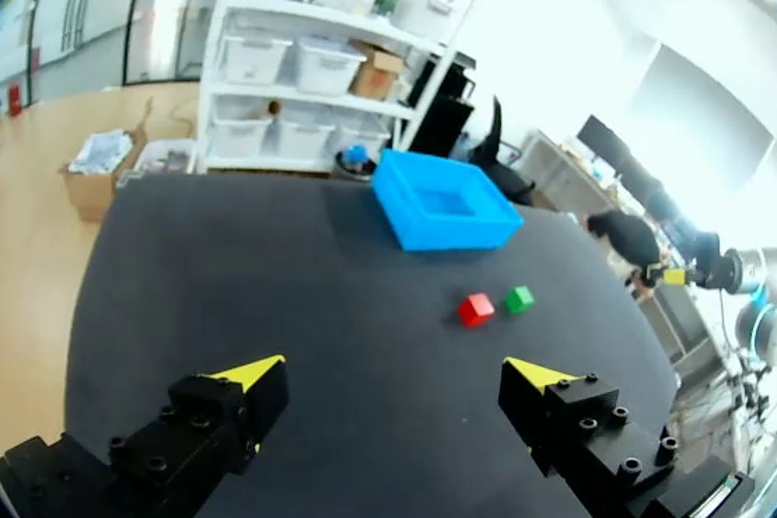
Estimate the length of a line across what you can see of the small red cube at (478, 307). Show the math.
True span ≈ 4.4 cm
Opposite edges: (460, 317), (490, 302)
Span in the image = √((490 - 460)² + (317 - 302)²) = 34 px
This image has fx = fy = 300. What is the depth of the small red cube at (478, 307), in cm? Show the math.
Distance from the camera = focal length · true span / span in the image = 300 · 4.4 / 34 = 38.8 cm
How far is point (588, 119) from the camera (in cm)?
245.3
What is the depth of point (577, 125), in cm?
255.0
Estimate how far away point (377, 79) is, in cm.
127.6
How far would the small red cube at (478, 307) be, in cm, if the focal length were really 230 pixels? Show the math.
Distance from the camera = focal length · true span / span in the image = 230 · 4.4 / 34 = 29.8 cm
